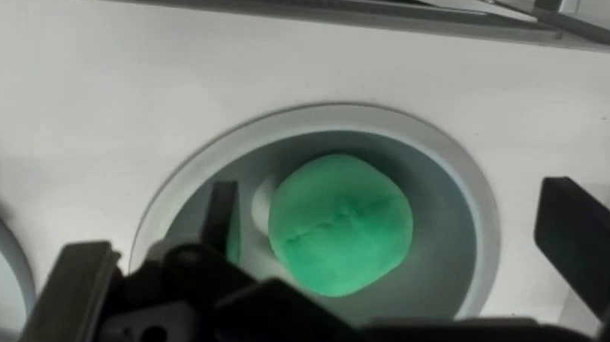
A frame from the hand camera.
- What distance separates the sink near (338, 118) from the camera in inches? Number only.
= 8.2
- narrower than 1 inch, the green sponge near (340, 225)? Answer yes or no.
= No
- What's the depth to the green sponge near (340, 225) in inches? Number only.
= 8.2
